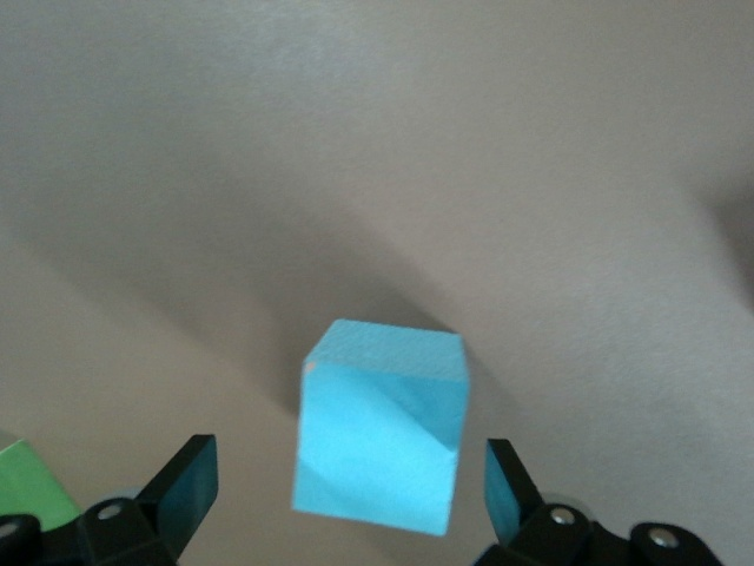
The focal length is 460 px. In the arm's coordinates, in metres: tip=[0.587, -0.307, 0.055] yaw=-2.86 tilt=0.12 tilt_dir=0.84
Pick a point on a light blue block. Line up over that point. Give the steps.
Light blue block: at (379, 432)
Going straight down, the gripper lands at: (352, 459)
Offset right in the picture: about 0.011 m
Offset up in the picture: about 0.012 m
Picture right, in the arm's axes = (cos(yaw), sin(yaw)) = (cos(-2.86), sin(-2.86)) = (-0.961, -0.278)
Picture up, in the arm's axes = (-sin(yaw), cos(yaw)) = (0.278, -0.961)
Move = offset right * picture right + offset up * picture up = 0.011 * (-0.961, -0.278) + 0.012 * (0.278, -0.961) = (-0.007, -0.015) m
Target = tip + move = (0.587, -0.307) + (-0.007, -0.015) = (0.580, -0.322) m
Length of the move = sqrt((-0.007)^2 + (-0.015)^2) = 0.017 m
Lined up already (within 0.02 m)? 0.017 < 0.02, so yes
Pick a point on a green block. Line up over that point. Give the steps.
Green block: at (24, 485)
Going straight down, the gripper lands at: (352, 459)
Offset right in the picture: about -0.185 m
Offset up in the picture: about -0.050 m
Picture right, in the arm's axes = (cos(yaw), sin(yaw)) = (cos(-2.86), sin(-2.86)) = (-0.961, -0.278)
Picture up, in the arm's axes = (-sin(yaw), cos(yaw)) = (0.278, -0.961)
Move = offset right * picture right + offset up * picture up = -0.185 * (-0.961, -0.278) + (-0.050) * (0.278, -0.961) = (0.164, 0.099) m
Target = tip + move = (0.587, -0.307) + (0.164, 0.099) = (0.751, -0.208) m
Length of the move = sqrt(0.164^2 + 0.099^2) = 0.192 m
Lined up already (within 0.02 m)? 0.192 >= 0.02, so no
